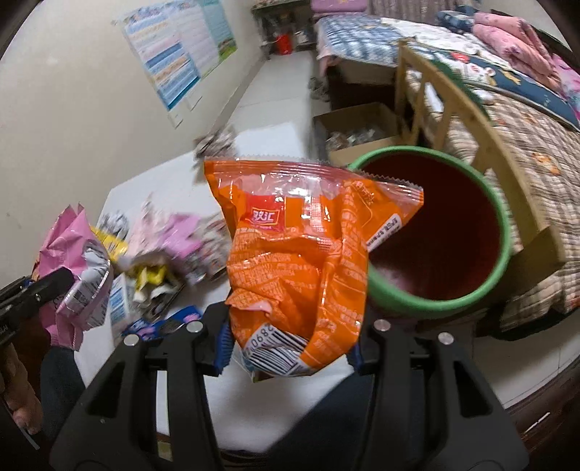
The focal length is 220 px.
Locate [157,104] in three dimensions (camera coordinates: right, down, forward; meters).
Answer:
(-0.588, -0.553, 0.762)

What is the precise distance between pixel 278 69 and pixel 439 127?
195.6 centimetres

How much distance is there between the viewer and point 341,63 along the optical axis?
0.628 m

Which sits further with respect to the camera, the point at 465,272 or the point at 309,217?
the point at 465,272

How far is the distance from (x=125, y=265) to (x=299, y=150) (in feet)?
1.046

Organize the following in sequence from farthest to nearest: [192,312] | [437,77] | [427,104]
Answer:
[427,104] > [437,77] > [192,312]

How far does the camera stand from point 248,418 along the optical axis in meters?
0.176

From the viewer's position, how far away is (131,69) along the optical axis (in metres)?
0.560

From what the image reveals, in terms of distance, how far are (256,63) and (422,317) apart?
8.094ft

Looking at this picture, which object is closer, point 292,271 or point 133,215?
point 292,271

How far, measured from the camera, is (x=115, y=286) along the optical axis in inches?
10.31

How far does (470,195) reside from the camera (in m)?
0.253

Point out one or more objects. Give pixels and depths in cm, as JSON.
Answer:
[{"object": "orange snack bag", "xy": [297, 247], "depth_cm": 8.5}, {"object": "cardboard box", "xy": [359, 123], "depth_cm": 78.8}, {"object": "blue Oreo wrapper", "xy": [160, 326], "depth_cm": 21.1}]

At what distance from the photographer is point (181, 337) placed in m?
0.068

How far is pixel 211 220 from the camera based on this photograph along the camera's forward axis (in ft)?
0.858

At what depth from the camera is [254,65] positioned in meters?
1.797

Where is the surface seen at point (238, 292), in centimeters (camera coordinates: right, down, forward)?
(-1.8, 2.4, 7.8)

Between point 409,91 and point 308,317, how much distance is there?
75.8 centimetres
